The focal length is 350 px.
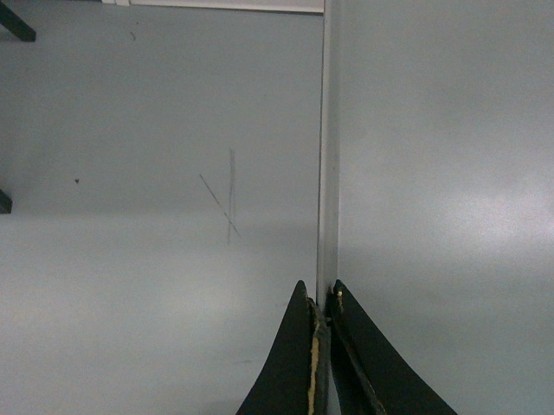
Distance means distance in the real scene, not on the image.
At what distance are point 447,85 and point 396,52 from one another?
20 mm

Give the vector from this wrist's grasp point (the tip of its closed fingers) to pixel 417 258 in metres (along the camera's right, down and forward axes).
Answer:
(0.033, -0.009, 0.010)

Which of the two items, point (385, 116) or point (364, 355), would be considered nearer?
point (364, 355)

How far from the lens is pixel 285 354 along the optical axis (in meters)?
0.070

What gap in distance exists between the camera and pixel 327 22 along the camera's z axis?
114mm

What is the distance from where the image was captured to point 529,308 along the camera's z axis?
0.368ft

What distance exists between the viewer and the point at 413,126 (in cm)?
11.5

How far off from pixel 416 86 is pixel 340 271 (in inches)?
2.63

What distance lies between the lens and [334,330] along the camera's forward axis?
83 mm

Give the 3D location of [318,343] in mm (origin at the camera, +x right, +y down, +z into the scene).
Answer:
(8, 29, 79)

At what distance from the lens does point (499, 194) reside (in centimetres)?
11.6

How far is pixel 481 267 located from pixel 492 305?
0.012m

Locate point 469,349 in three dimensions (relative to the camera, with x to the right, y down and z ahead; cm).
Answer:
(5.5, 4.1, 10.5)

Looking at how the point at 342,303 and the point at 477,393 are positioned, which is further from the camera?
the point at 477,393

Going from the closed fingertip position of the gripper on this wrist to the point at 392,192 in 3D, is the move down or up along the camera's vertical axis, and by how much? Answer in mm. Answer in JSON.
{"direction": "up", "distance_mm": 30}

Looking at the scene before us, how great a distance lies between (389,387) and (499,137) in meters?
0.096

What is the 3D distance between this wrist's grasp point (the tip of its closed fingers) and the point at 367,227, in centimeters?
2.8

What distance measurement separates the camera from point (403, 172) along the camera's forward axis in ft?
0.371

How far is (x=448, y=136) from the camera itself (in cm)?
11.6

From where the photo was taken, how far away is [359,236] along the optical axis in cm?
11.1

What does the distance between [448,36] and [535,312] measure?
97mm

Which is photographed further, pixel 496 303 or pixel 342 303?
pixel 496 303

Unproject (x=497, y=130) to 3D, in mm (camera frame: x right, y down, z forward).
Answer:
(72, -29, 118)

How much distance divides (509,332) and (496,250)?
26 mm
